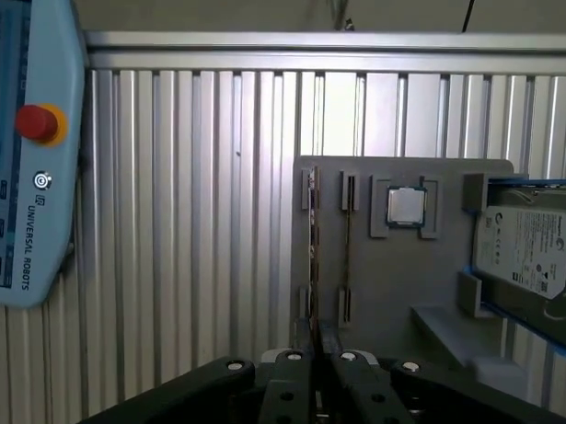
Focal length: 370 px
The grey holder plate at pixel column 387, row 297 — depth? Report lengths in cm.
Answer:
34.8
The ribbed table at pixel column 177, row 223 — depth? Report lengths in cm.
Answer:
36.1
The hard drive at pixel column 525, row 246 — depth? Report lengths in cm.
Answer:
26.0
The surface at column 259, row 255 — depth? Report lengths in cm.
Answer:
35.8
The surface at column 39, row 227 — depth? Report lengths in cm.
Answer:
32.8
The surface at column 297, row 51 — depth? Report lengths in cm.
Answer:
34.9
